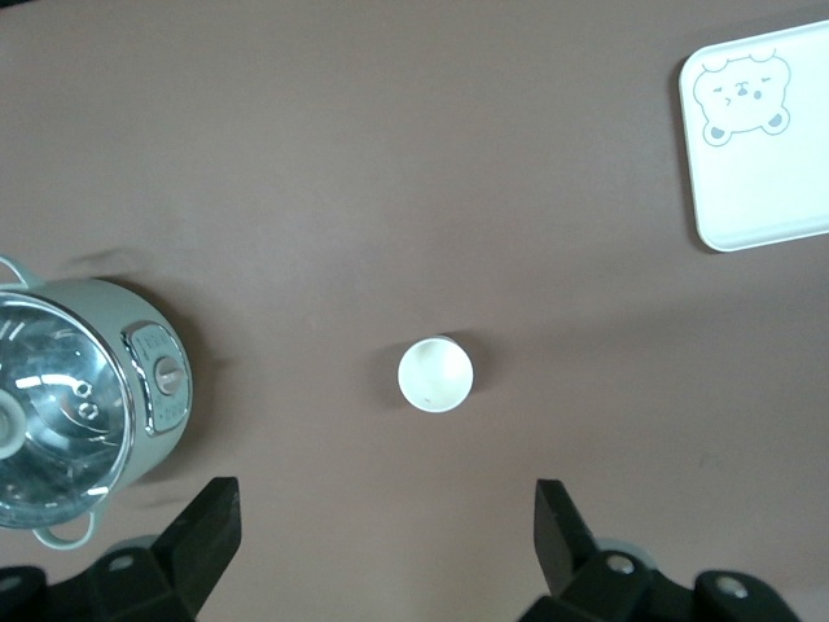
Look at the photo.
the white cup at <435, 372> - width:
8cm
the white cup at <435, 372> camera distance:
53cm
